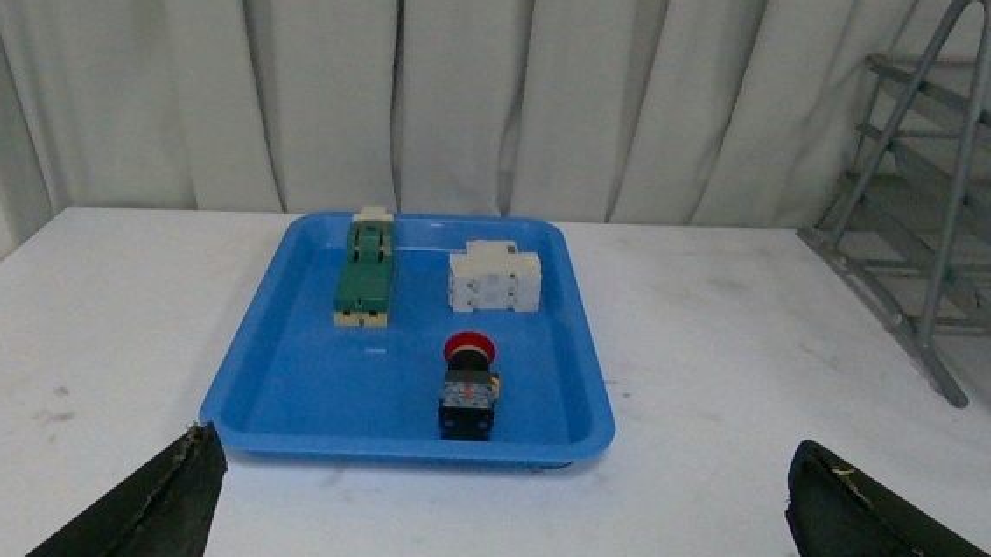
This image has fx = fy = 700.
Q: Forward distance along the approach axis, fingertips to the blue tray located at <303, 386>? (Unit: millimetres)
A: around 333 millimetres
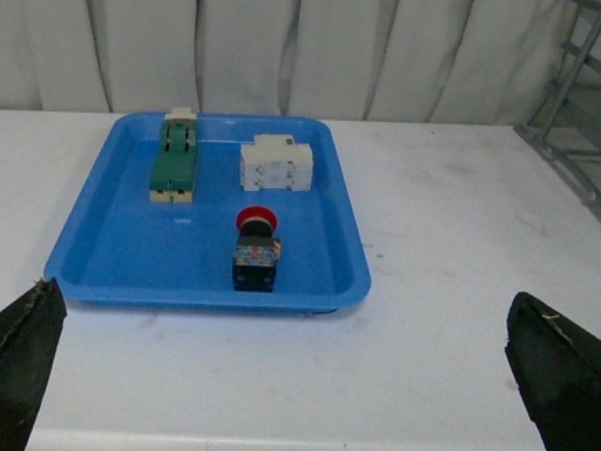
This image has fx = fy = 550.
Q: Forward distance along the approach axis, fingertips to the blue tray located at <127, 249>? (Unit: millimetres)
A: around 333 millimetres
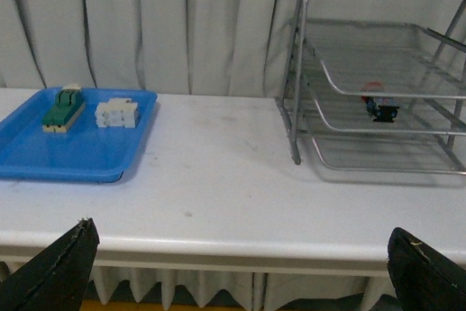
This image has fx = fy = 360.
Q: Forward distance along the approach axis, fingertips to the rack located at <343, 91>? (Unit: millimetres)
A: around 369 millimetres
